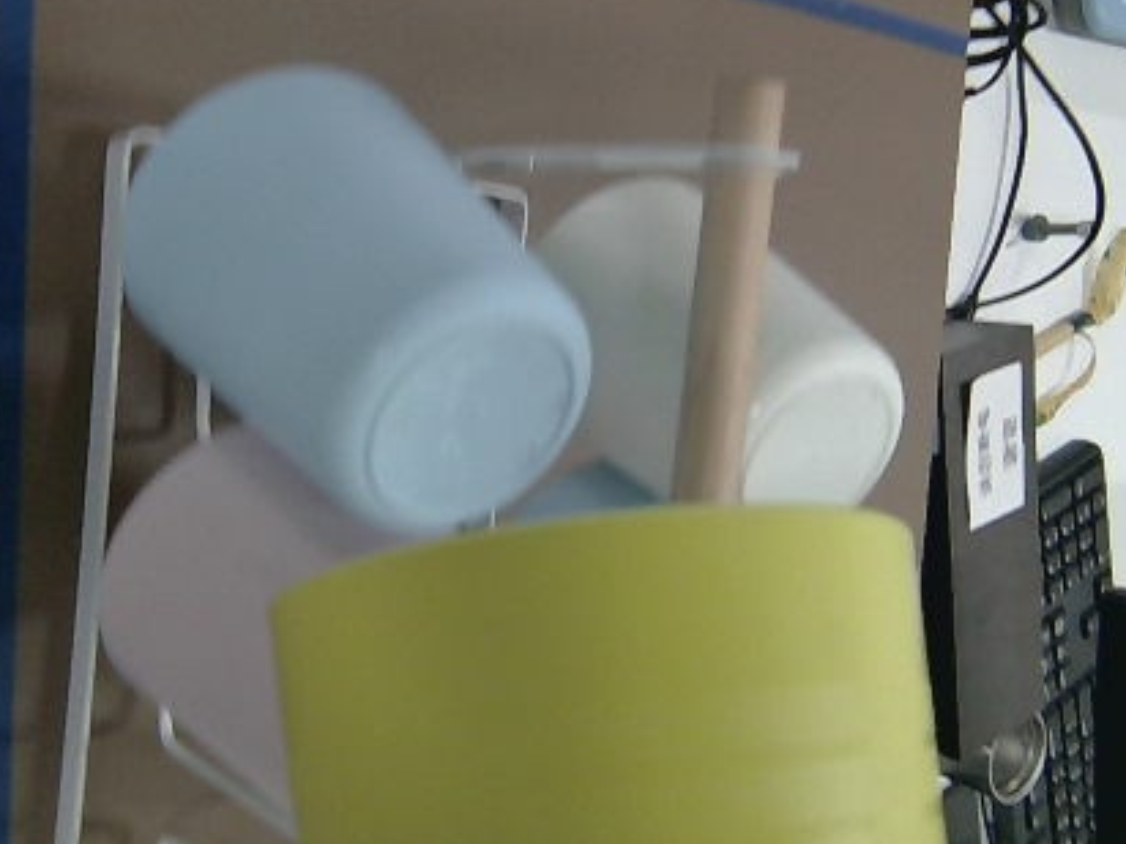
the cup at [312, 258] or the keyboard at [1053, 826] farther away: keyboard
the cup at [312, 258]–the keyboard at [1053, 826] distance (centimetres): 78.0
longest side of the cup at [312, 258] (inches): 4.0
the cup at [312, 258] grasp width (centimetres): 6.3
